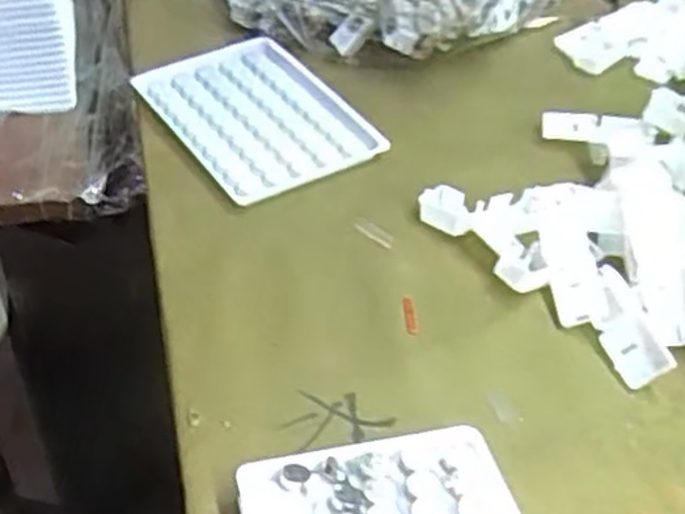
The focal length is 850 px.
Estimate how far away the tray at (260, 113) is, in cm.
47.9
